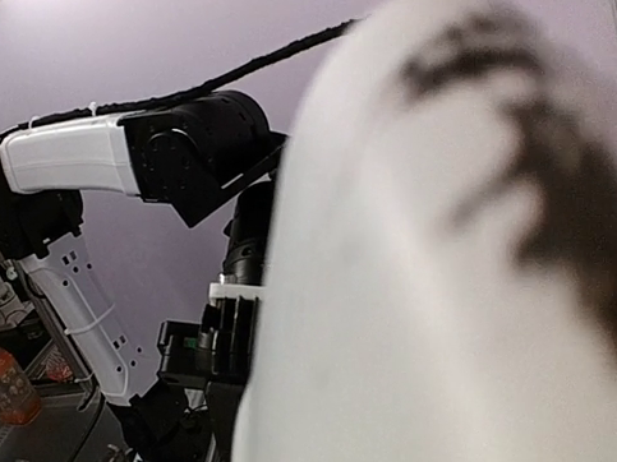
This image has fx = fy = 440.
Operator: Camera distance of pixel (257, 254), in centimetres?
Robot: 24.3
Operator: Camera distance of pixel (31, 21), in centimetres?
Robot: 50.6
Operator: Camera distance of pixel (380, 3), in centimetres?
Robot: 50.1
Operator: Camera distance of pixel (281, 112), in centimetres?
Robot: 55.5
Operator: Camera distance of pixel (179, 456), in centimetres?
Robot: 47.3
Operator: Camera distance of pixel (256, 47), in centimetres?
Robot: 52.9
